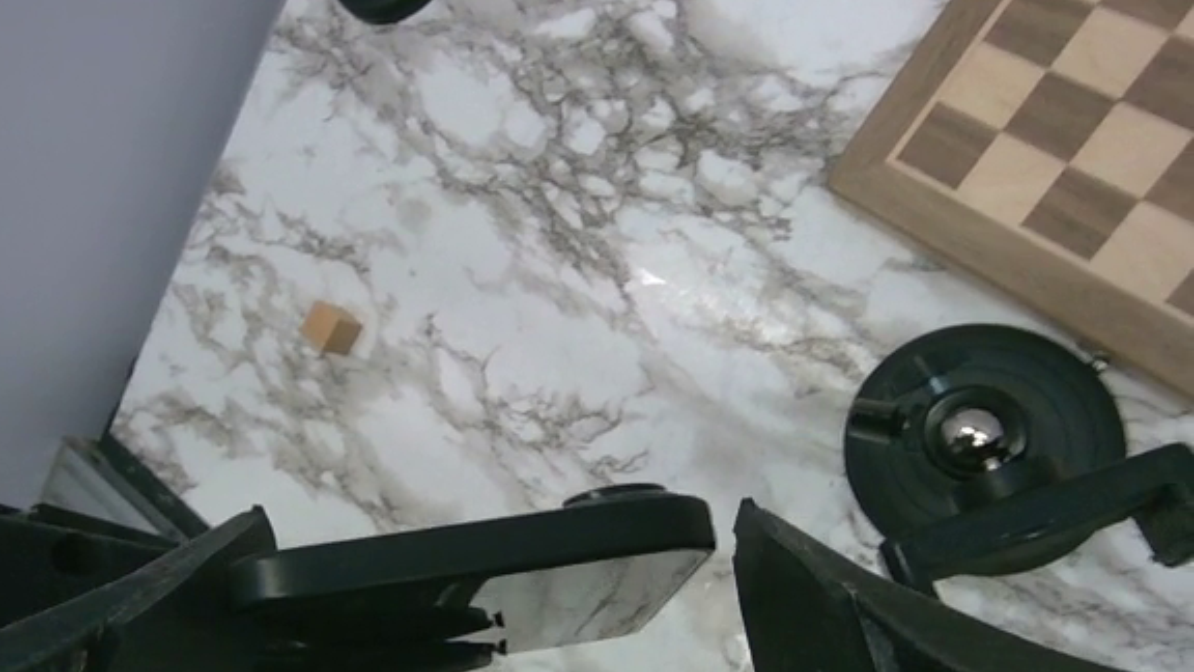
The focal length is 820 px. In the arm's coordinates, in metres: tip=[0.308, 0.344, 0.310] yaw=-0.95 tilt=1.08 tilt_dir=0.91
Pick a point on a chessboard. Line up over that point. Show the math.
Chessboard: pixel (1025, 146)
Spot straight below the gripper: (805, 529)
Offset right in the picture ≈ 0.107 m
Offset up in the picture ≈ 0.161 m
Picture right, in the arm's axes = (cos(yaw), sin(yaw)) = (cos(-0.95), sin(-0.95)) = (0.582, -0.813)
Picture up, in the arm's axes = (-sin(yaw), cos(yaw)) = (0.813, 0.582)
Move = offset right · picture right + offset up · picture up = 0.107 · (0.582, -0.813) + 0.161 · (0.813, 0.582) = (0.193, 0.007) m
New position = tip + move = (0.308, 0.344) + (0.193, 0.007) = (0.501, 0.351) m
Distance to move = √(0.193² + 0.007²) = 0.193 m
Lined up before moving (within 0.02 m)? 0.193 ≥ 0.02, so no
